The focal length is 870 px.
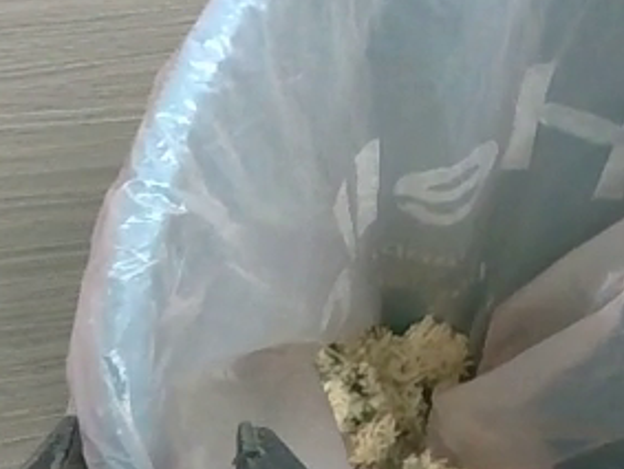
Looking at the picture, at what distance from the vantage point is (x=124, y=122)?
0.431 metres

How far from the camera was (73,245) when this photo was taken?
1.316 ft

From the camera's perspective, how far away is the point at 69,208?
0.407 metres

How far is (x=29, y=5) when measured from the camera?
1.431 ft

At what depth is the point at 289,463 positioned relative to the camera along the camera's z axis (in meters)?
0.115

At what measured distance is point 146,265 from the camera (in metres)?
0.120

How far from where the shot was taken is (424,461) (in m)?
0.318

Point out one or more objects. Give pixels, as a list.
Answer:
- bag (212, 199)

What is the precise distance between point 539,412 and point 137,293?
188mm

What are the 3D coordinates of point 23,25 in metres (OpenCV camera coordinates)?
(-0.145, -0.105, 0.431)

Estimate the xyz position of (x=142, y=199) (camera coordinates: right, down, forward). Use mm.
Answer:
(-24, -5, 124)

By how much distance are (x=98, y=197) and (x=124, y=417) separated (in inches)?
12.37

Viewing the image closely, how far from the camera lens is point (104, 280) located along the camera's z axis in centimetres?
11.8
